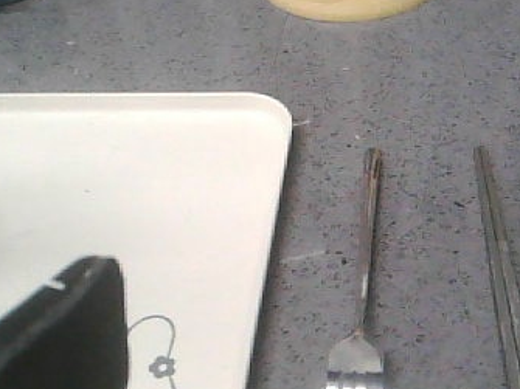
**Question:** Should the TCP slide left or right to align with the tray at [163, 183]? Format: JSON
**Answer:** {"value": "left"}

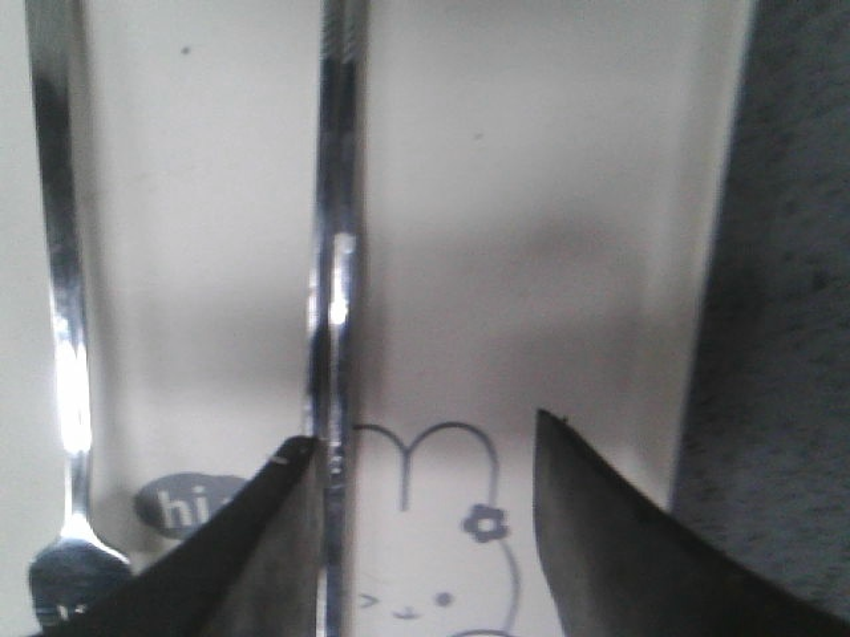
**Question:** Should the TCP slide left or right to align with the spoon at [77, 569]? Format: JSON
**Answer:** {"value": "left"}

